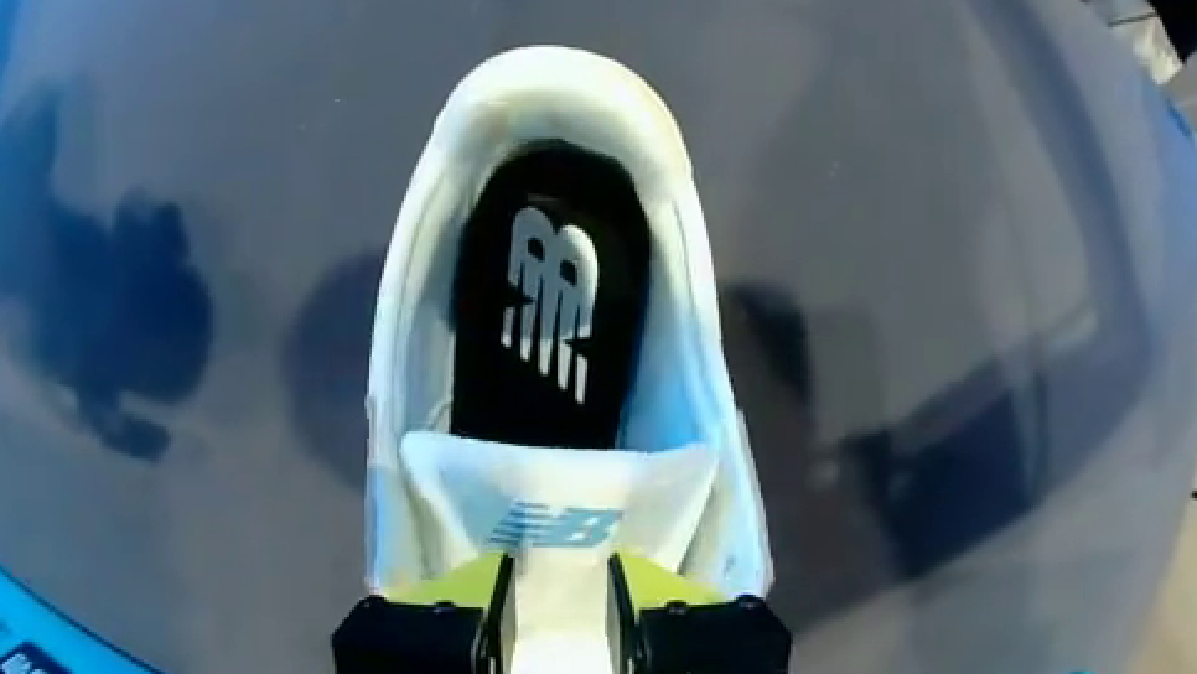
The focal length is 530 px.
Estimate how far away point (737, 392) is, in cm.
21.3
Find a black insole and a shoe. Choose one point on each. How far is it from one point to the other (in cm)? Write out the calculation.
Black insole: pixel (553, 258), depth ≈ 16.3 cm
Shoe: pixel (553, 415), depth ≈ 17.0 cm
Gap across the image ≈ 5.0 cm
Depth gap = 17.0 - 16.3 = 0.7 cm
Distance = sqrt(gap across the image^2 + depth gap^2) = sqrt(5.0^2 + 0.7^2) = 5.0 cm
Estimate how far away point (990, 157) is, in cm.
21.3
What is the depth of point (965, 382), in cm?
21.9
